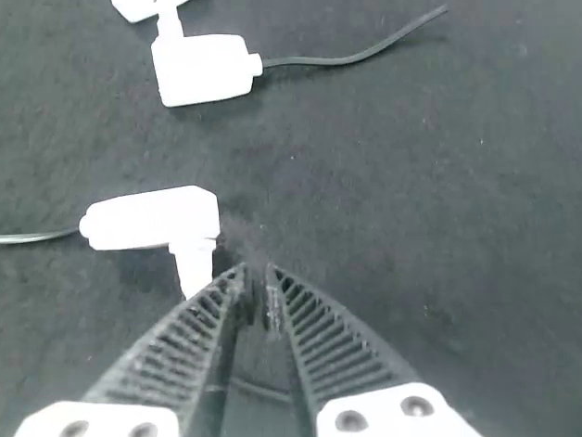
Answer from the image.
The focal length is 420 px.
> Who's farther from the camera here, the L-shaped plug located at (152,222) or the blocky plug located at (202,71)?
The blocky plug
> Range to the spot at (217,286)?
11.8 cm
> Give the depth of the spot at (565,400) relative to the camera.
19.1 cm
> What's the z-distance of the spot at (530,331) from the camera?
20.0 cm
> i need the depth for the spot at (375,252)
20.3 cm
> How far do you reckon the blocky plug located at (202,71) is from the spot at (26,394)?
15.8 cm
